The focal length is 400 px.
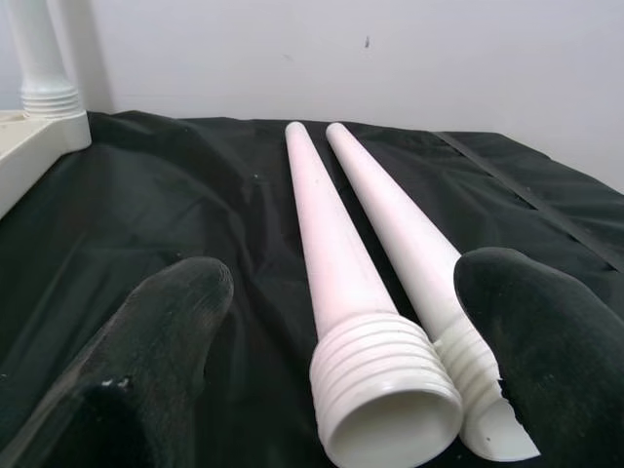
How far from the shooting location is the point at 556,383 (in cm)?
6.6

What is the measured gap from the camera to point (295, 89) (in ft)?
1.568

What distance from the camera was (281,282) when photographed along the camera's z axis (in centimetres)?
20.2

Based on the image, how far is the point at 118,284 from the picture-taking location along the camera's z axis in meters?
0.191

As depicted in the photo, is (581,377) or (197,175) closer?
(581,377)

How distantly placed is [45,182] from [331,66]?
32.5 centimetres

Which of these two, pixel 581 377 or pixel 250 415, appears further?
pixel 250 415

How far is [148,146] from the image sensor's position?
1.234 feet

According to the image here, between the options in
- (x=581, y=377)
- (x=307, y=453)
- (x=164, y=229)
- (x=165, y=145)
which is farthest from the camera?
(x=165, y=145)

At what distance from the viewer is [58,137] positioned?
349 mm

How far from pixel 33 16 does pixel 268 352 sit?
13.84 inches

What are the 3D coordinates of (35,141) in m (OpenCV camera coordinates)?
(-0.221, -0.072, 0.316)

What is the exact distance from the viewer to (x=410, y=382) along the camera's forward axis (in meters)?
0.107

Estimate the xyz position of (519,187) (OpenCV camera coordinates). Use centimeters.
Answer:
(17.3, -3.7, 33.2)

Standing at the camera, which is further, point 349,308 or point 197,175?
point 197,175

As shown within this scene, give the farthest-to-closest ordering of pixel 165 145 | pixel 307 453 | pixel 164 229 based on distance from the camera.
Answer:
1. pixel 165 145
2. pixel 164 229
3. pixel 307 453

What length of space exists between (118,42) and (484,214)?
16.67 inches

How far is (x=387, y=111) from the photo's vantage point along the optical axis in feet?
1.627

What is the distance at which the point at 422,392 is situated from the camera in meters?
0.108

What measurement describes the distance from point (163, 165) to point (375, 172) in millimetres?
178

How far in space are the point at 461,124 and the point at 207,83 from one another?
0.318 m

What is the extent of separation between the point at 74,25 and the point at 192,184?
283 millimetres

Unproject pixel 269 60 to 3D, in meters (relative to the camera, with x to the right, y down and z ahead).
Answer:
(-0.050, -0.199, 0.462)
